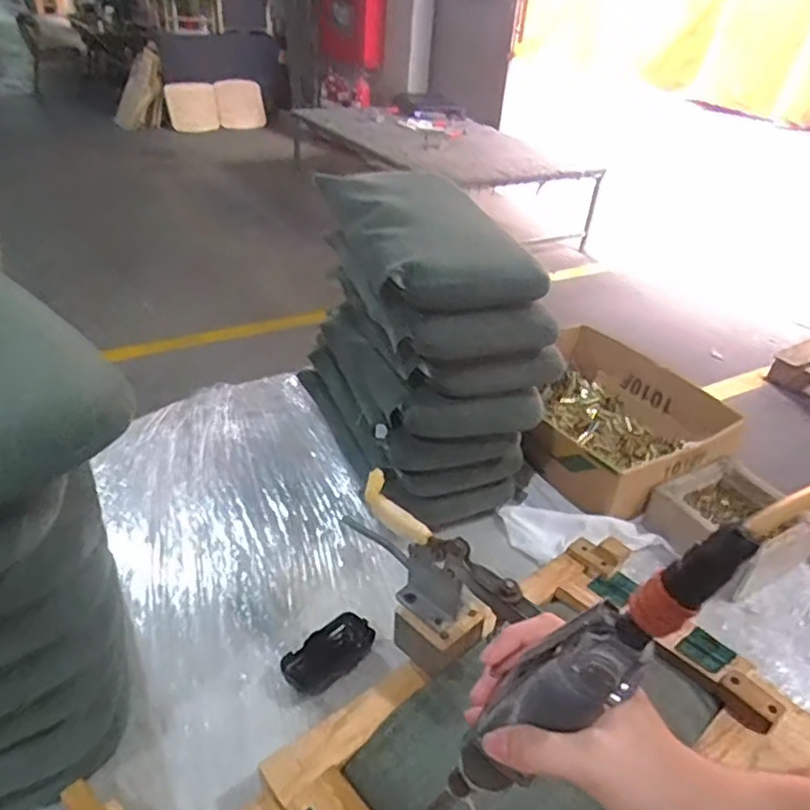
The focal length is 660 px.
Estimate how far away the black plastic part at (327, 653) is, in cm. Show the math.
Edges: (286, 681), (368, 621)
Actual span: about 11.5 cm
Span in the image = sqrt((368 - 286)^2 + (681 - 621)^2) = 102 px
Distance = focal length * actual span / span in the image = 660 * 11.5 / 102 = 74.4 cm
